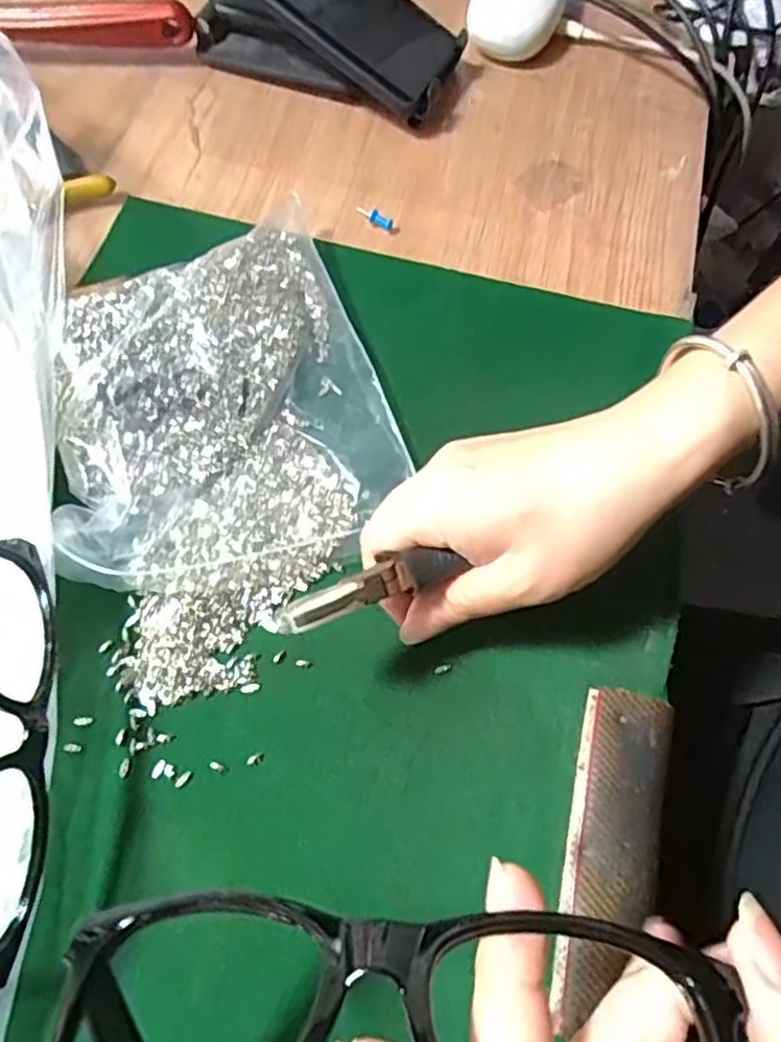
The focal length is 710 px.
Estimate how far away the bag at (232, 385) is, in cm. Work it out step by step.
Edge pixels: (261, 226), (261, 586)
Physical span ≈ 16.2 cm
Span in the image = 586 − 226 = 360 px
Distance from the camera = focal length × physical span / span in the image = 710 × 16.2 / 360 = 31.9 cm
